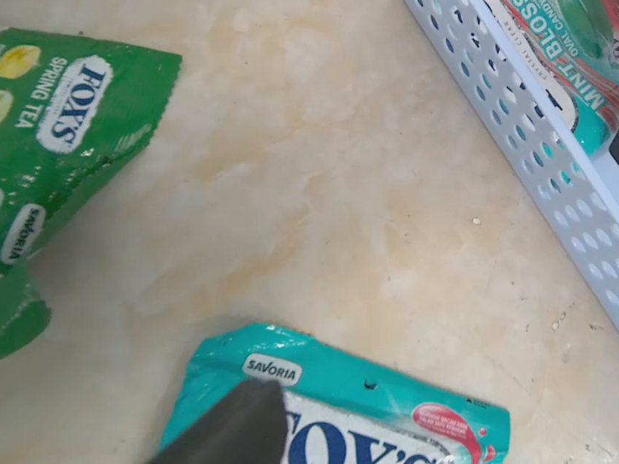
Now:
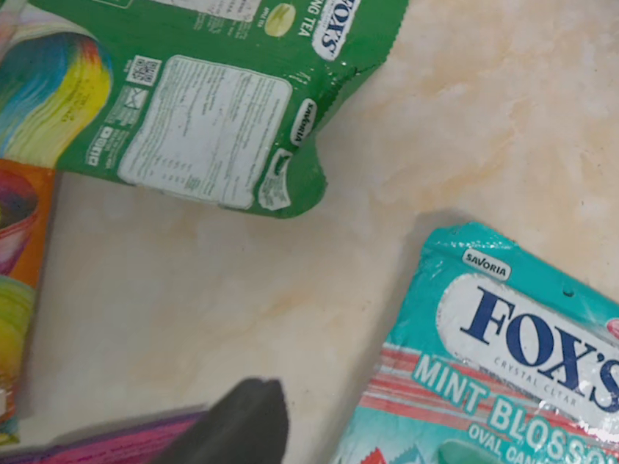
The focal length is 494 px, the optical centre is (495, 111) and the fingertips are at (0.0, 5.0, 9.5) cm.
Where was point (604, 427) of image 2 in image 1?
out of view
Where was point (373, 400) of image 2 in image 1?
out of view
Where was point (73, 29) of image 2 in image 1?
out of view
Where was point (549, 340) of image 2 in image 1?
[341, 448]
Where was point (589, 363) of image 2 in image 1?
out of view
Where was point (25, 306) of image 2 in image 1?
out of view
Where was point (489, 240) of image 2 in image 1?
[277, 339]
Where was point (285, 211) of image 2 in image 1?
out of view
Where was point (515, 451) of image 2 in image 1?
out of view
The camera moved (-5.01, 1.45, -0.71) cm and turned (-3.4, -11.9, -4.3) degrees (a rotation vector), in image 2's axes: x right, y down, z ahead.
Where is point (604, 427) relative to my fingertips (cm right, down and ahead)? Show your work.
Match in image 1: out of view, so can't triangulate
Depth ≈ 21.0 cm
Right of the camera ≈ 4.6 cm
Down from the camera ≈ 12.5 cm
Offset = (right, down, depth) - fingertips = (4.6, 12.5, 21.0) - (0.0, 5.0, 9.5) = (4.6, 7.5, 11.5) cm
Would closing now pinch that exact spot? no
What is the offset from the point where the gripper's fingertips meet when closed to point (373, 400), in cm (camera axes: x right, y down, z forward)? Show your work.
Match in image 1: out of view, so can't triangulate
Depth ≈ 20.7 cm
Right of the camera ≈ -5.2 cm
Down from the camera ≈ 11.3 cm
Offset = (right, down, depth) - fingertips = (-5.2, 11.3, 20.7) - (0.0, 5.0, 9.5) = (-5.2, 6.3, 11.2) cm
Would closing now pinch that exact spot? no
